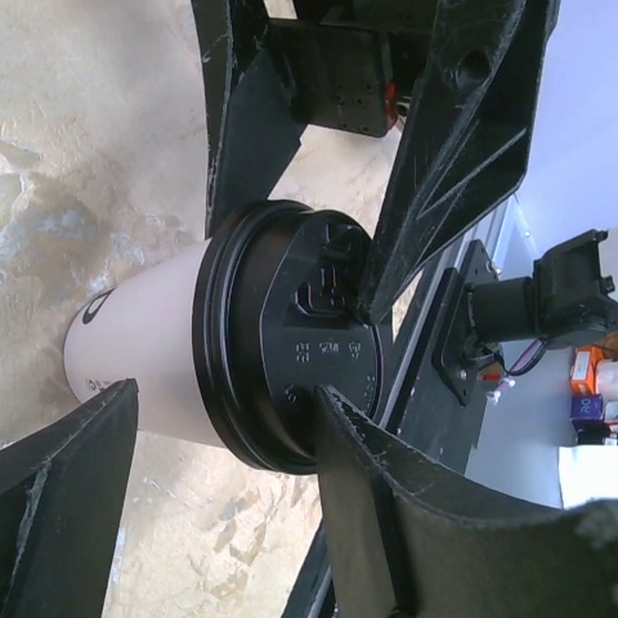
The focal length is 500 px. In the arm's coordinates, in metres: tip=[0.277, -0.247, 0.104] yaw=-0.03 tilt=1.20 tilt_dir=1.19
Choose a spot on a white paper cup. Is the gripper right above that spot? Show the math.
White paper cup: pixel (131, 331)
Where the gripper would land: (222, 395)
Gap right in the image ≈ -0.012 m
Gap up in the image ≈ 0.023 m
Image right, in the arm's axes = (cos(yaw), sin(yaw)) = (cos(-0.03), sin(-0.03)) = (1.000, -0.030)
Image up, in the arm's axes = (-sin(yaw), cos(yaw)) = (0.030, 1.000)
Move = gap right × image right + gap up × image up = -0.012 × (1.000, -0.030) + 0.023 × (0.030, 1.000) = (-0.011, 0.023) m
Goal = tip + move = (0.277, -0.247) + (-0.011, 0.023) = (0.266, -0.224) m
Distance to move = √((-0.011)² + 0.023²) = 0.025 m
Lined up (within 0.02 m)? 0.025 ≥ 0.02, so no
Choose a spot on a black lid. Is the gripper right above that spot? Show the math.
Black lid: pixel (277, 328)
Where the gripper would land: (222, 395)
Gap right in the image ≈ 0.000 m
Gap up in the image ≈ 0.017 m
Image right, in the arm's axes = (cos(yaw), sin(yaw)) = (cos(-0.03), sin(-0.03)) = (1.000, -0.030)
Image up, in the arm's axes = (-sin(yaw), cos(yaw)) = (0.030, 1.000)
Move = gap right × image right + gap up × image up = 0.000 × (1.000, -0.030) + 0.017 × (0.030, 1.000) = (0.001, 0.017) m
Goal = tip + move = (0.277, -0.247) + (0.001, 0.017) = (0.278, -0.230) m
Distance to move = √(0.001² + 0.017²) = 0.017 m
Lined up (within 0.02 m)? 0.017 < 0.02, so yes
